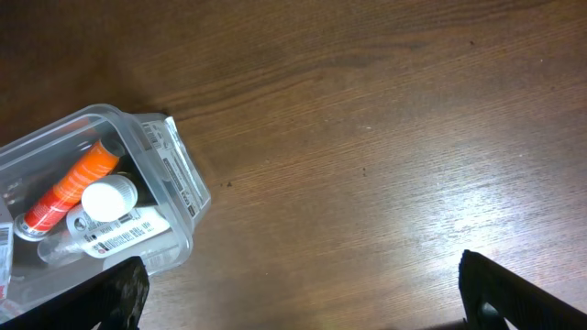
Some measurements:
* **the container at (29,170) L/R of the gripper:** left
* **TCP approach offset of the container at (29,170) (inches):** 9
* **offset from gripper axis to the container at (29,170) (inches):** 11 left and 3 down
